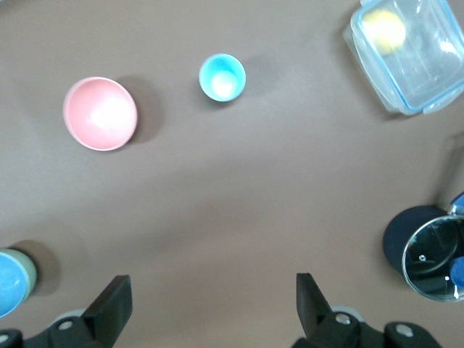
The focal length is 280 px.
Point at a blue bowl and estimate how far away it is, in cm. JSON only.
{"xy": [221, 76], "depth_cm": 54.8}
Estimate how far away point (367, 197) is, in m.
0.58
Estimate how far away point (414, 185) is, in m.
0.57
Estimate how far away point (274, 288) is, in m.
0.62
